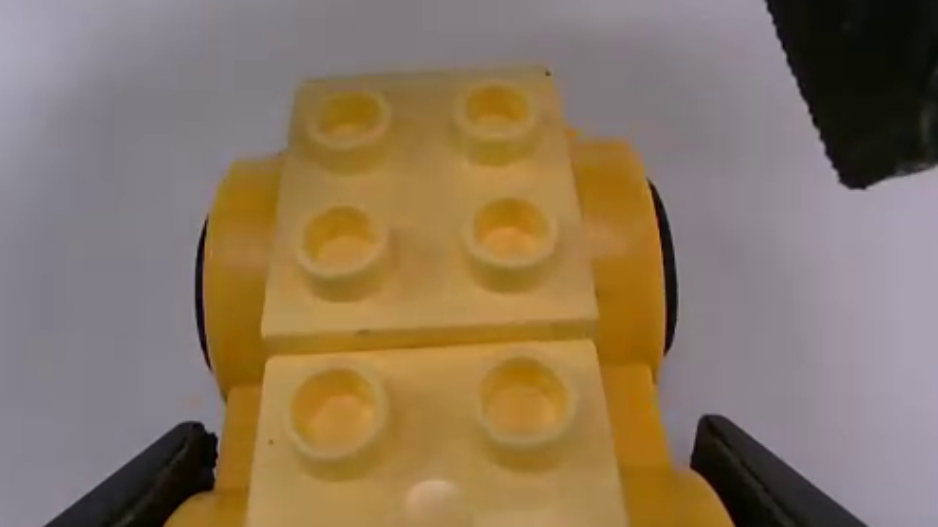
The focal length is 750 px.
**Guess how far the yellow block at (436, 484) is from the lens.**
6.1 cm

